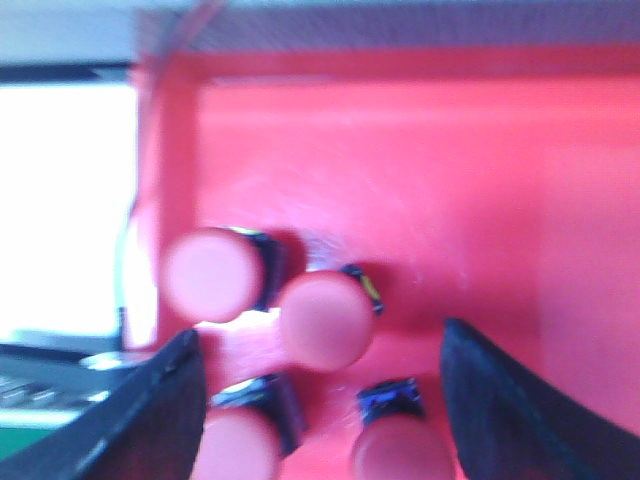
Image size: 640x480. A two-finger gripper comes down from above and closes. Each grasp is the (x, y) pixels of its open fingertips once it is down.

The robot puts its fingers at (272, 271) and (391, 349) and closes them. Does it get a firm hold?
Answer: No

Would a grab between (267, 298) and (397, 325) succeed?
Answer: No

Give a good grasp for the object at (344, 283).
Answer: [[317, 228], [338, 394]]

